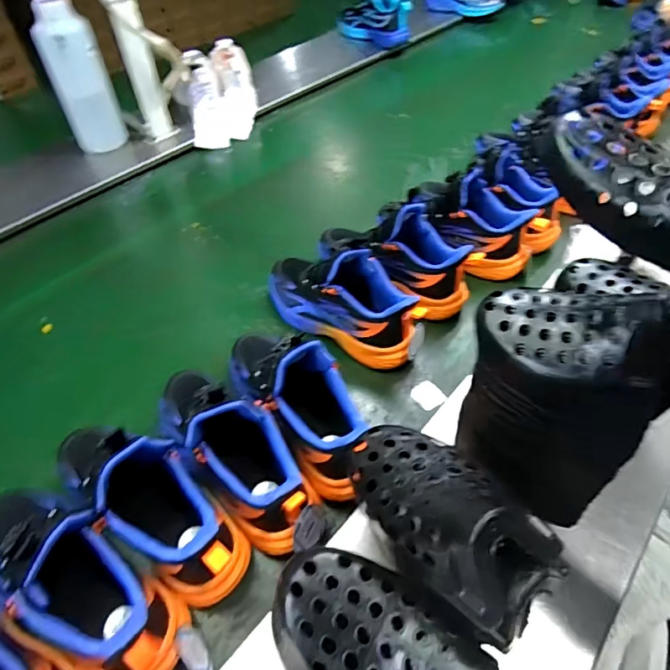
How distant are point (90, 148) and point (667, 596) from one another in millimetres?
1310

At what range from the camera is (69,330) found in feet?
2.482

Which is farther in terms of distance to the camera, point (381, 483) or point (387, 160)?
point (387, 160)

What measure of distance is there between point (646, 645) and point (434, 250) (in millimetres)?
607

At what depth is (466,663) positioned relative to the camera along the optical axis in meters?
0.265

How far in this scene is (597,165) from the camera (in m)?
0.290

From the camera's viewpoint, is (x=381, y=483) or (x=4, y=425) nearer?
(x=381, y=483)

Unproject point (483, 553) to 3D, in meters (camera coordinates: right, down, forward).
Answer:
(0.077, 0.113, 0.247)

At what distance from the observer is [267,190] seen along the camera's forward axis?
1.222 meters

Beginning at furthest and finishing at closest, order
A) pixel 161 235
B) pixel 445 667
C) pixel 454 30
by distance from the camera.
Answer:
pixel 454 30
pixel 161 235
pixel 445 667

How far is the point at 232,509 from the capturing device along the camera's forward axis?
464 mm

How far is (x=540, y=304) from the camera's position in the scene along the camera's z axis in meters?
0.376

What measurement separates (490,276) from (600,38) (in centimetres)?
147.8

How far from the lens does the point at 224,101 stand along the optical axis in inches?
41.92

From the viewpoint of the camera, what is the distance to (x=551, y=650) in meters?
0.412

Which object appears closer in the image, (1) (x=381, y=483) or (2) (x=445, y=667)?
(2) (x=445, y=667)

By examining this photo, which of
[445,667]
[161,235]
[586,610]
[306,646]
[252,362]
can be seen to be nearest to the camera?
[445,667]

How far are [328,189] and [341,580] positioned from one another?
3.507 ft

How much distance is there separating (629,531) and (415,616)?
1.003 ft

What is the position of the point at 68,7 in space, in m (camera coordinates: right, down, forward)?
(-0.493, -0.605, 0.876)

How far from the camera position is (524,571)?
0.858 feet

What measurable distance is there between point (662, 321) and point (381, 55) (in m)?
1.422

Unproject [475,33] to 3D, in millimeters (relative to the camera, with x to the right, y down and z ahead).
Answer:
(516, -1101, 1734)
